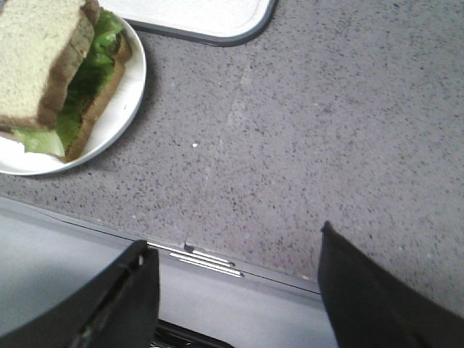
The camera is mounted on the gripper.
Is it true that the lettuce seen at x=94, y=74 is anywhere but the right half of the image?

Yes

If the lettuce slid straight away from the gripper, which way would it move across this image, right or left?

Left

